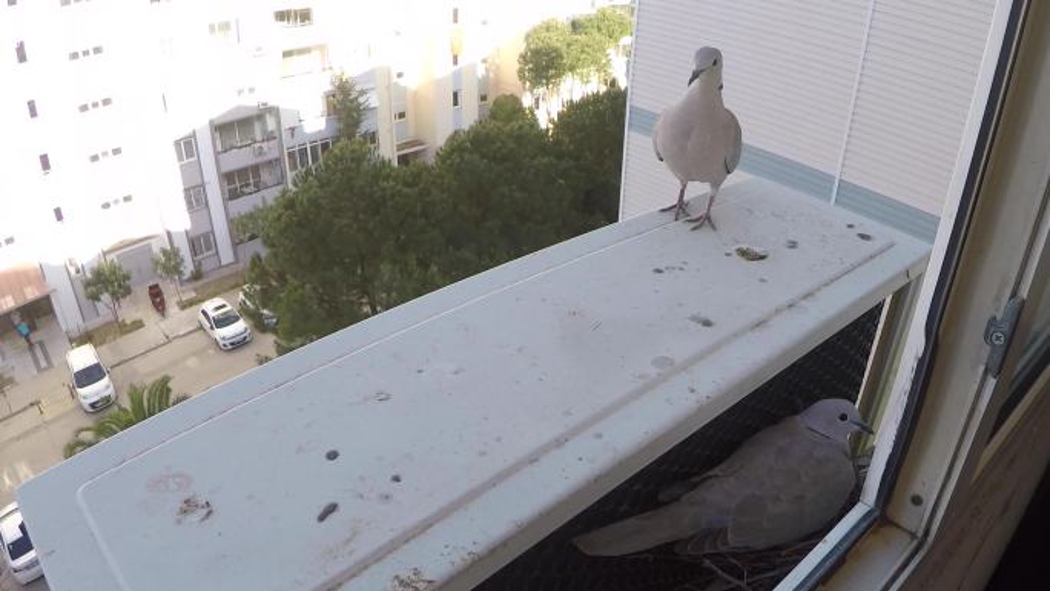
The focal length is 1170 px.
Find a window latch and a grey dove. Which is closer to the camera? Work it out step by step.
Window latch: pixel (1001, 335), depth ≈ 93.8 cm
Grey dove: pixel (751, 490), depth ≈ 104.0 cm
Comparison: 93.8 < 104.0
Closer to the camera: window latch
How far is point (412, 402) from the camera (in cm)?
95.6
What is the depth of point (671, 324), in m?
1.02
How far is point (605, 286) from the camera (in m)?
1.06
